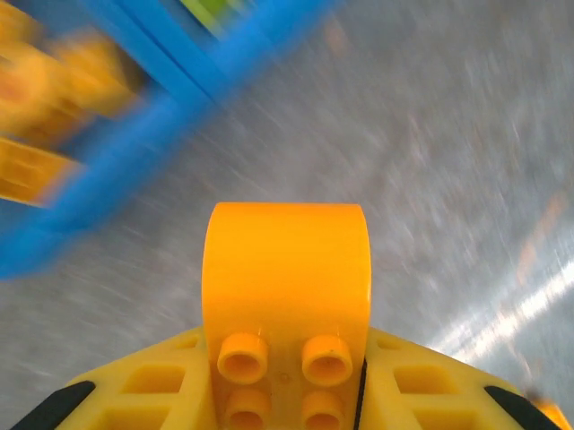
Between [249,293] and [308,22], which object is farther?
[308,22]

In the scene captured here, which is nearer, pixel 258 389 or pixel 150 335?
pixel 258 389

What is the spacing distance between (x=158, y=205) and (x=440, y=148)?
18.5 centimetres

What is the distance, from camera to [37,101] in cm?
20.6

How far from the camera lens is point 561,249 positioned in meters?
0.207

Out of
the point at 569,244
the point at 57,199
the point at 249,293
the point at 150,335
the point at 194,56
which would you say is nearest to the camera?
the point at 249,293

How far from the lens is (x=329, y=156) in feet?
0.732

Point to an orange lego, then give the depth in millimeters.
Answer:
(287,287), 67 millimeters

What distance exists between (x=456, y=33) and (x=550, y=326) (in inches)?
7.28

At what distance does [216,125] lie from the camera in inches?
9.12

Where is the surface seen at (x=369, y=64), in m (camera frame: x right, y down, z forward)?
(0.054, -0.094, 0.219)

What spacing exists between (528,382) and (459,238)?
0.095m

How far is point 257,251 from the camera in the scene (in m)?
0.069

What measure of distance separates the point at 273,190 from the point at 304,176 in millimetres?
22

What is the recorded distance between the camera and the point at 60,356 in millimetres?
248

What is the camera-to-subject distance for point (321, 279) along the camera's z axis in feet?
0.220

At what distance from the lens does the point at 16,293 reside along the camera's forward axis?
0.252 meters

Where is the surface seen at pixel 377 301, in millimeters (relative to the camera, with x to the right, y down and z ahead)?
(59, 54, 220)
